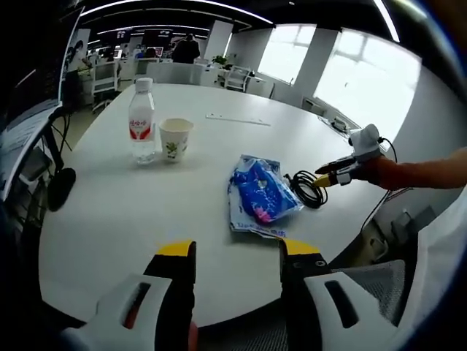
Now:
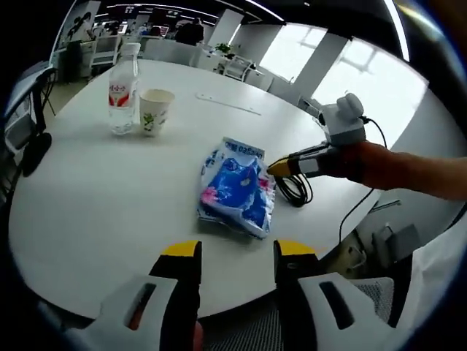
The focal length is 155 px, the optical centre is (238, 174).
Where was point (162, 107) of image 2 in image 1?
[183, 136]
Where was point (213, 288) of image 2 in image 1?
[251, 288]
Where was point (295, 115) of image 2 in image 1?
[302, 118]
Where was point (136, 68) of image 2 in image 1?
[152, 101]
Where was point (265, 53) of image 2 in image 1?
[261, 59]
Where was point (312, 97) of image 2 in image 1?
[314, 96]
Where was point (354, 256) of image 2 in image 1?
[376, 247]
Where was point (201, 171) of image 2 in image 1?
[227, 189]
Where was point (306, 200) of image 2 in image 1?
[322, 201]
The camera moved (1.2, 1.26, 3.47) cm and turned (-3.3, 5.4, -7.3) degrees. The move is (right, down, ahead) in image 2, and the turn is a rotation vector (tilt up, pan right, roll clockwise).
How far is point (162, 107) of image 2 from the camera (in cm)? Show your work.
Match in image 1: (183, 136)
Lens distortion: too large to triangulate
Estimated depth ≈ 22.8 cm
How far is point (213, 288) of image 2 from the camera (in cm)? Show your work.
Match in image 1: (251, 288)
Lens distortion: too large to triangulate
Estimated depth ≈ 14.6 cm
